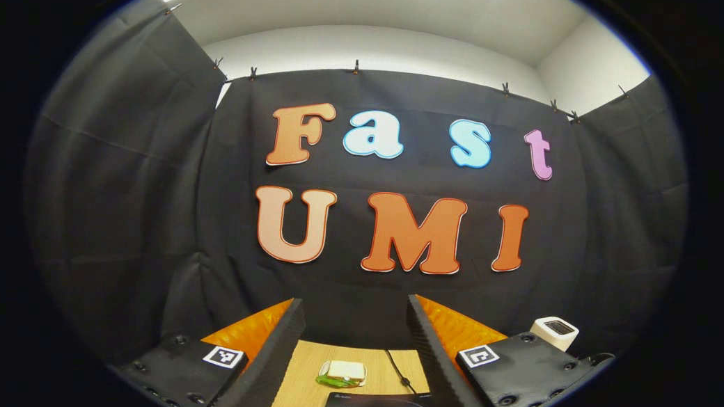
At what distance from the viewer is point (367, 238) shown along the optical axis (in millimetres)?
660

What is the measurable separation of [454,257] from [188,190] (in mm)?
940

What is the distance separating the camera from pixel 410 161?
26.36 inches

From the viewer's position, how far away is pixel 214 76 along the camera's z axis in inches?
26.30

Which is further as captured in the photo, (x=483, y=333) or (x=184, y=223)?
(x=184, y=223)

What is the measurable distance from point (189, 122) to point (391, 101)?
2.476ft

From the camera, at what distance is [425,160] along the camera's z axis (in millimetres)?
667

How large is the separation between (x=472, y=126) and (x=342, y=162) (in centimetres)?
47.8

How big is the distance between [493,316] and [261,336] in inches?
33.96

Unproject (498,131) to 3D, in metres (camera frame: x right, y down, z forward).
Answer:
(0.506, -0.294, 0.666)

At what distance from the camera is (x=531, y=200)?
62.9cm

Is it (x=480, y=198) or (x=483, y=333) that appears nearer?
(x=483, y=333)

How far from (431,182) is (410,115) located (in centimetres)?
27.3

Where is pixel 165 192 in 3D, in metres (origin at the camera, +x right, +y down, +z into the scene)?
(-0.630, -0.038, 0.507)

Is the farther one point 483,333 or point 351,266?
point 351,266

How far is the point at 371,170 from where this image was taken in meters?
0.672

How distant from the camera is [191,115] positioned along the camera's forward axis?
0.590m

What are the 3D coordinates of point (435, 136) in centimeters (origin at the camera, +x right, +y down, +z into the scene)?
(24.4, -25.1, 67.6)

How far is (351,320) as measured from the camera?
2.165 ft

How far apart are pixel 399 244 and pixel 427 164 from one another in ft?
0.957

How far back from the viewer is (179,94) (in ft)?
1.604
